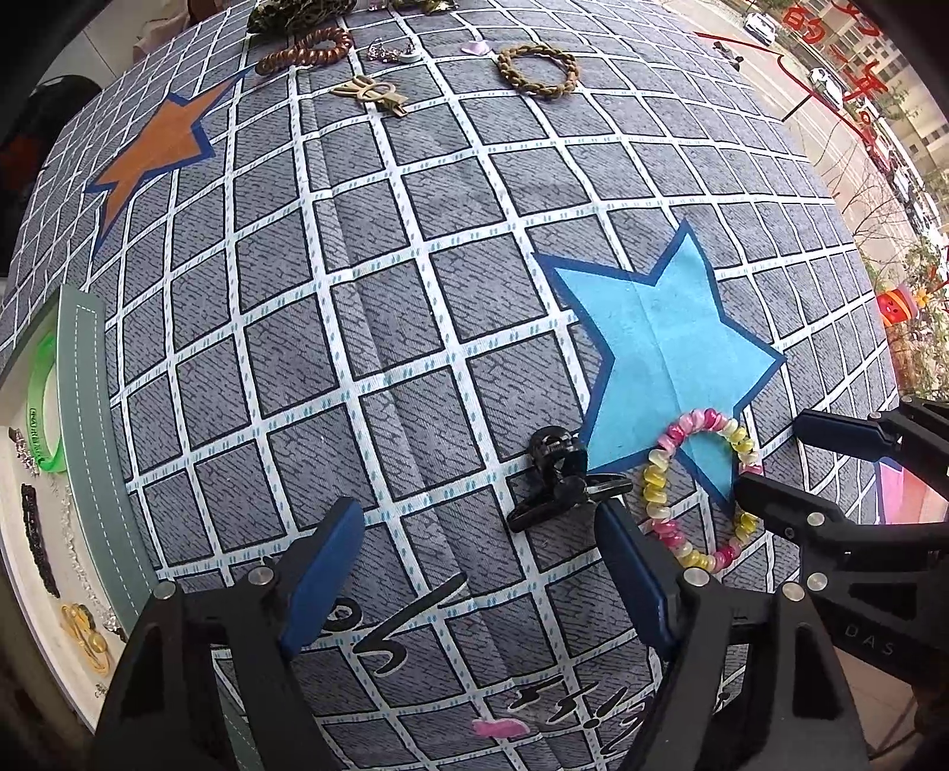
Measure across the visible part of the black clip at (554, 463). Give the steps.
Actual size ≈ 3.0 cm
Endpoints: (541, 428), (571, 509)
Size in the image = √((571 - 541)² + (509 - 428)²) = 86 px
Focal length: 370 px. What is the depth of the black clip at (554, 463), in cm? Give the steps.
Distance from the camera = focal length × actual size / size in the image = 370 × 3.0 / 86 = 12.9 cm
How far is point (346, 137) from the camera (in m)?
0.13
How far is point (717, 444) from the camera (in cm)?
13.3
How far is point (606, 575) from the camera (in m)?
0.12
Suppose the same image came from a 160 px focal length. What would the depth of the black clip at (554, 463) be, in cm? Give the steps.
Distance from the camera = focal length × actual size / size in the image = 160 × 3.0 / 86 = 5.6 cm
